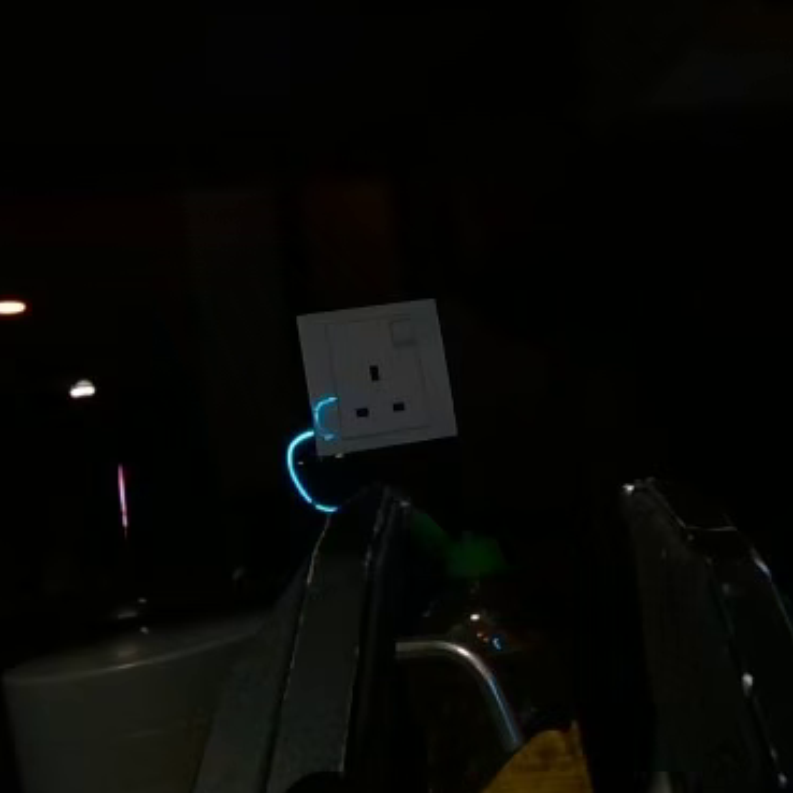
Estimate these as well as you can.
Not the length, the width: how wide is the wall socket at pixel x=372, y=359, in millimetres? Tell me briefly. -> The true width of the wall socket at pixel x=372, y=359 is 82 mm.
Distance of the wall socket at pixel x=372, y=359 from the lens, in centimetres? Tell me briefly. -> The distance from the camera to the wall socket at pixel x=372, y=359 is 51.7 cm.
